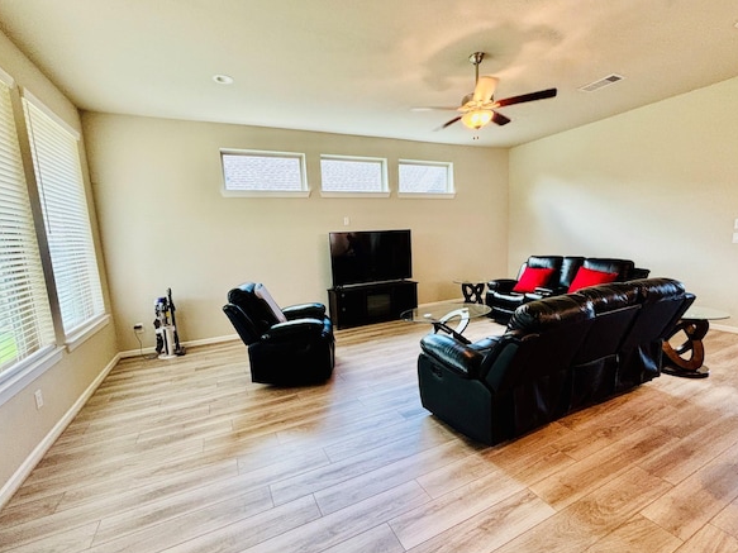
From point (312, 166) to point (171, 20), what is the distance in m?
2.72

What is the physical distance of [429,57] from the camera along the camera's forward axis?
299cm

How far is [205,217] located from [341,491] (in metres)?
3.91

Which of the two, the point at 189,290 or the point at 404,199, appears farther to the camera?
the point at 404,199

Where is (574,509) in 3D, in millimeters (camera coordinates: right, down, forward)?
(1020, 1161, 1658)

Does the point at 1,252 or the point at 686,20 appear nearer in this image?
the point at 1,252

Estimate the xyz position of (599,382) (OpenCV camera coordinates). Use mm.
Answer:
(1743, 808, 2544)

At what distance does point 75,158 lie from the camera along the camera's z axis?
3.62 meters

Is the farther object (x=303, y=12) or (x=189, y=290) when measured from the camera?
(x=189, y=290)

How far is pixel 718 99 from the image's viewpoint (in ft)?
12.8

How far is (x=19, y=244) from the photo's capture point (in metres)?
2.39

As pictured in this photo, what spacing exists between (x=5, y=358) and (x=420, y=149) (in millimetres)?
5594

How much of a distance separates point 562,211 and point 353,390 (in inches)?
191

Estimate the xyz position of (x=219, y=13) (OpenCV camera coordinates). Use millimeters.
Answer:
(-1025, -1802, 2347)

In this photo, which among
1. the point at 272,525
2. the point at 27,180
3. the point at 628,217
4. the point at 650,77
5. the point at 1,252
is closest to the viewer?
the point at 272,525

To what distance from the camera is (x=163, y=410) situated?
9.41 feet

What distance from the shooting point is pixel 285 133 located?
15.9 feet

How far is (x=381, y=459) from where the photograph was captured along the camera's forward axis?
6.90 ft

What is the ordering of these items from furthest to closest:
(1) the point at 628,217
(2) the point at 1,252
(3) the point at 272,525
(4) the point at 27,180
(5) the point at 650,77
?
(1) the point at 628,217
(5) the point at 650,77
(4) the point at 27,180
(2) the point at 1,252
(3) the point at 272,525

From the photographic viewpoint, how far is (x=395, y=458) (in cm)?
211

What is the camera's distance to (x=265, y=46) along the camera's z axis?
108 inches

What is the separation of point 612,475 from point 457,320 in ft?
7.75

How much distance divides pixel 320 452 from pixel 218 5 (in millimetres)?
3038
